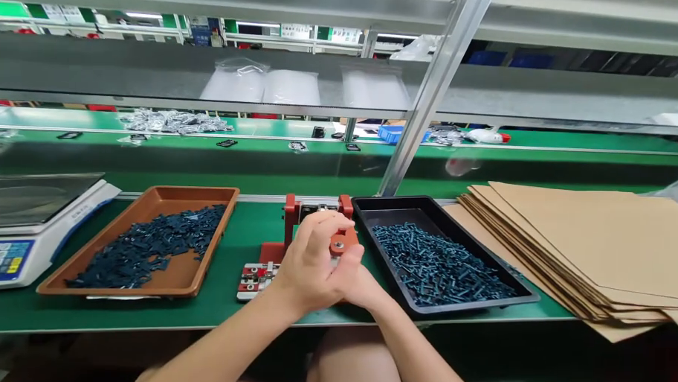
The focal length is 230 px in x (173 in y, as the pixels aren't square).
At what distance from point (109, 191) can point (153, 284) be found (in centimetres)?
38.9

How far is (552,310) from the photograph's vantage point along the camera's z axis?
0.541 m

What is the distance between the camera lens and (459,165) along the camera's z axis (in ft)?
5.655

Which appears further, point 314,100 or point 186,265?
point 314,100

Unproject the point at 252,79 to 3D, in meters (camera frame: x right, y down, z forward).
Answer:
(-0.217, -0.371, 0.543)

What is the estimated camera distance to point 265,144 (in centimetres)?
118.5

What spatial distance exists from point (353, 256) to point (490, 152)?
1.705 m

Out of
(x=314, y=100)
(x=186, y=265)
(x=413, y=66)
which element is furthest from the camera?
(x=413, y=66)

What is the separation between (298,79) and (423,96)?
31.1cm

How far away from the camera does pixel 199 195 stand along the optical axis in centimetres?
63.3

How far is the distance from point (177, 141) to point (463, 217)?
1328 mm

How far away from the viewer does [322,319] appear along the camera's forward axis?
43.4 centimetres

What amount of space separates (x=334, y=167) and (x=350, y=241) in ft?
3.432

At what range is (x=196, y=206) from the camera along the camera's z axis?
631 mm

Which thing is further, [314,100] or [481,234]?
[481,234]

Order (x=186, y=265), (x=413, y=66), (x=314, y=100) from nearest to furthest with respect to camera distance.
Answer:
1. (x=186, y=265)
2. (x=314, y=100)
3. (x=413, y=66)

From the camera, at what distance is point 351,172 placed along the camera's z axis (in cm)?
150.6

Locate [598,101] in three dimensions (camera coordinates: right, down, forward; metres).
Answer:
(0.721, -0.336, 0.745)

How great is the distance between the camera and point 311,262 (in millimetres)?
236

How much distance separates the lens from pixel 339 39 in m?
3.375

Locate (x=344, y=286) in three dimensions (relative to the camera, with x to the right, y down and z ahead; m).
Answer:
(0.004, 0.127, 0.244)

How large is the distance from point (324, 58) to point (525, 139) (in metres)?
1.700
